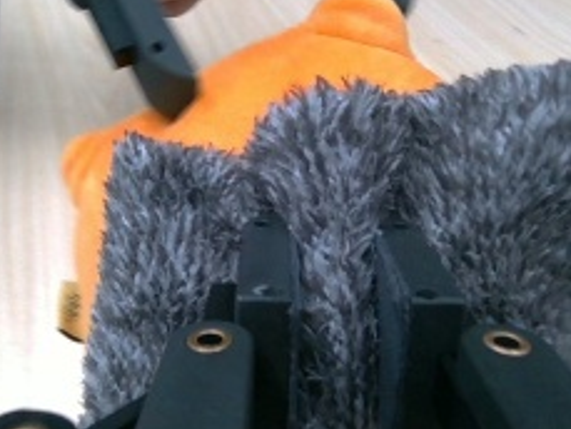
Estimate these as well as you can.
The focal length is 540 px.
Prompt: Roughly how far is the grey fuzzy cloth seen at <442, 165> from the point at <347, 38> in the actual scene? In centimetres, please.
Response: 6.5

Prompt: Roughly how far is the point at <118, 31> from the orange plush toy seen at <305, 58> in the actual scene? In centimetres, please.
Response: 4.6

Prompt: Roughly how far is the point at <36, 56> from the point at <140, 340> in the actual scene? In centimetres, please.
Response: 32.7

